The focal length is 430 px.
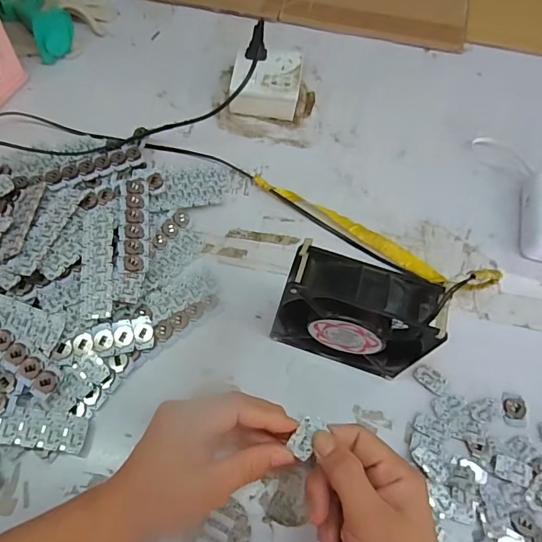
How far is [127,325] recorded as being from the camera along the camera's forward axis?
395mm

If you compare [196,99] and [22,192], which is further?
[196,99]

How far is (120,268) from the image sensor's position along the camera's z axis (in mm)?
405

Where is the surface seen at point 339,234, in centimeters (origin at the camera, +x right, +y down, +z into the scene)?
(7.2, -4.1, 48.8)

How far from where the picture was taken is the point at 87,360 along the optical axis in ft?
1.236

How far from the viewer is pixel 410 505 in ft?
0.927

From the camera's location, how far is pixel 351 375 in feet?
1.372

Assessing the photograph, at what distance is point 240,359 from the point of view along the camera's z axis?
0.415 metres

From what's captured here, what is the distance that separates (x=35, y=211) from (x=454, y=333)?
0.435 m

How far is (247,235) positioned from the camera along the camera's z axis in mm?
481

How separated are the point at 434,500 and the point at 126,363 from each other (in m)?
0.284

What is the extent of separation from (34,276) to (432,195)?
1.451 ft

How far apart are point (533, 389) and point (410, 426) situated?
0.126m

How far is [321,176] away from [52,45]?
41.0cm

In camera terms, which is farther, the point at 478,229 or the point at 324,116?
the point at 324,116

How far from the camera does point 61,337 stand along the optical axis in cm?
36.9

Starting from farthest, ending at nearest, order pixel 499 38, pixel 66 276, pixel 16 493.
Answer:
pixel 499 38
pixel 66 276
pixel 16 493

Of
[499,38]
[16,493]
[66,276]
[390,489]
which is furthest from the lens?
[499,38]

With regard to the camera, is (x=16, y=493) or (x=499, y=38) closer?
(x=16, y=493)

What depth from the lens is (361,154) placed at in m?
0.551

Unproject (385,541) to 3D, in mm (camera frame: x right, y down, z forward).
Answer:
(66, 161, 272)

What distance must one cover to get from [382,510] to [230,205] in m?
0.331

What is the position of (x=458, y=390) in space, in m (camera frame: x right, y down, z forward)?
(0.168, 0.108, 0.420)
